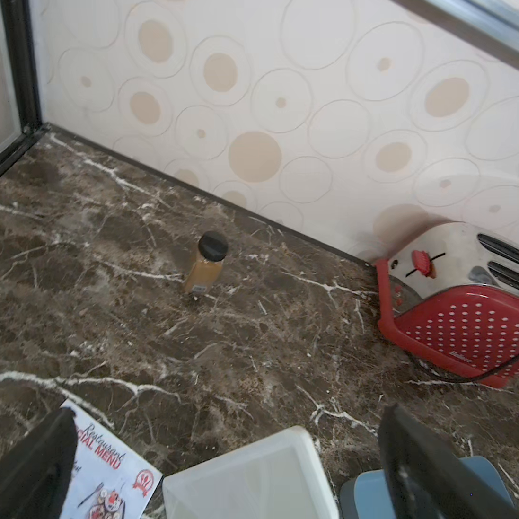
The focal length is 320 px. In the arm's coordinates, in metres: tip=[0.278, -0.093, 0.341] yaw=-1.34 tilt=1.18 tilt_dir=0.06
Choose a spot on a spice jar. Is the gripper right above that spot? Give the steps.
Spice jar: at (211, 245)
Going straight down, the gripper lands at: (108, 494)
Error right in the picture ≈ 0.072 m
Error up in the picture ≈ 0.259 m
Picture right, in the arm's axes = (cos(yaw), sin(yaw)) = (cos(-1.34), sin(-1.34)) = (0.229, -0.973)
Picture up, in the arm's axes = (-sin(yaw), cos(yaw)) = (0.973, 0.229)
Move = error right × picture right + error up × picture up = 0.072 × (0.229, -0.973) + 0.259 × (0.973, 0.229) = (0.268, -0.011) m
New position = tip + move = (0.278, -0.093) + (0.268, -0.011) = (0.546, -0.104) m
Distance to move = √(0.268² + (-0.011)²) = 0.268 m
Lined up (within 0.02 m)? 0.268 ≥ 0.02, so no
